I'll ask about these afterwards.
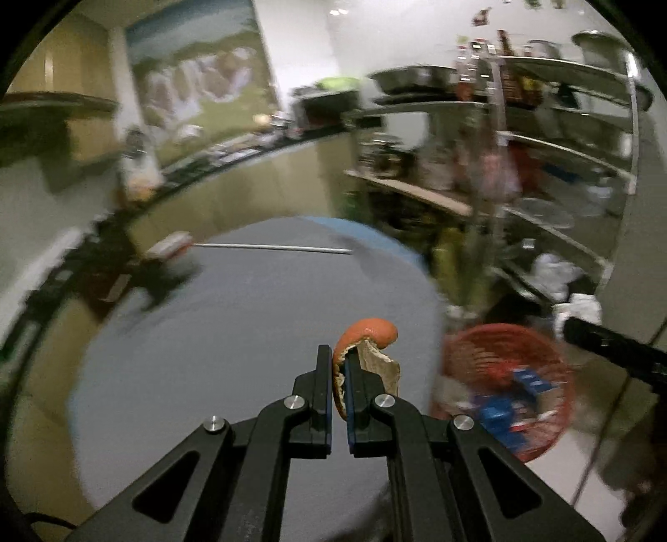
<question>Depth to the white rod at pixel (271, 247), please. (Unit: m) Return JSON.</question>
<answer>{"answer_m": 0.643}</answer>
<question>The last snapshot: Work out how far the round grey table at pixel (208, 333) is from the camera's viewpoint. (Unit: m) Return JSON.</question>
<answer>{"answer_m": 0.433}</answer>
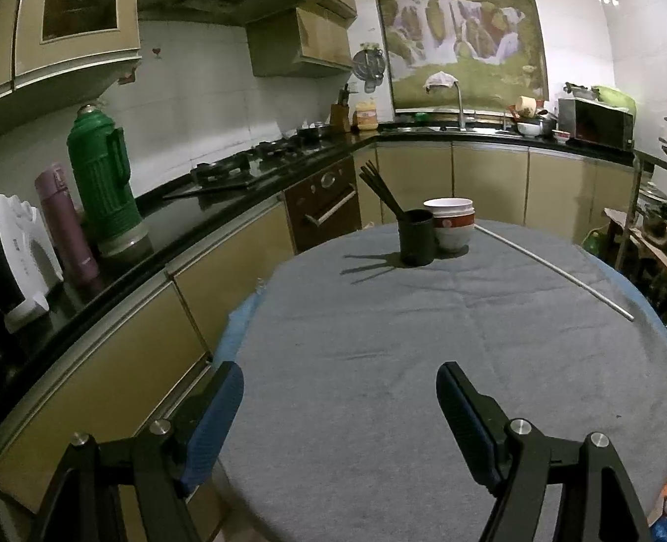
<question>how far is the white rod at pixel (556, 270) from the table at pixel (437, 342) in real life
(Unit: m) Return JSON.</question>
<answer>{"answer_m": 0.368}</answer>
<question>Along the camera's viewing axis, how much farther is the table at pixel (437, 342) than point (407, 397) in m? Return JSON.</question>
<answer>{"answer_m": 0.076}</answer>
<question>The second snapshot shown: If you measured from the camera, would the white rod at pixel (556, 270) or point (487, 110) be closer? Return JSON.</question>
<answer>{"answer": "white rod at pixel (556, 270)"}</answer>
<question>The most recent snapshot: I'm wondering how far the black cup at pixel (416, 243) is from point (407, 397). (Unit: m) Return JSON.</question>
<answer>{"answer_m": 0.346}</answer>
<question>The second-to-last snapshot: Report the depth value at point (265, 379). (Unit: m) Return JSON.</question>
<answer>{"answer_m": 0.333}</answer>
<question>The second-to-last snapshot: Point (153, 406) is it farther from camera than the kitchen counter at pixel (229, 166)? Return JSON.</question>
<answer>{"answer": false}</answer>
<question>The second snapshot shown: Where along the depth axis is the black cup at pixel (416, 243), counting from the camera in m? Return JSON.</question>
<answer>{"answer_m": 0.611}</answer>
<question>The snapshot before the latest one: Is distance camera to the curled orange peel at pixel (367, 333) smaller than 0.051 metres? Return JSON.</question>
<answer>{"answer": false}</answer>
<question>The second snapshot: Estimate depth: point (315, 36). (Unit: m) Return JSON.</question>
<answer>{"answer_m": 1.332}</answer>
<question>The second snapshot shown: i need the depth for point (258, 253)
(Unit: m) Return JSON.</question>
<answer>{"answer_m": 0.766}</answer>
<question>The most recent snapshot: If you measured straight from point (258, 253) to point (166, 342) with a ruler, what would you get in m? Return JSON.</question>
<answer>{"answer_m": 0.338}</answer>
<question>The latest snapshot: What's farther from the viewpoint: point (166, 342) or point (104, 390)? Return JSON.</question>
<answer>{"answer": "point (166, 342)"}</answer>
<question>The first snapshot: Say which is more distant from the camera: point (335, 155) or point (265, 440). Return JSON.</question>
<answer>{"answer": "point (335, 155)"}</answer>
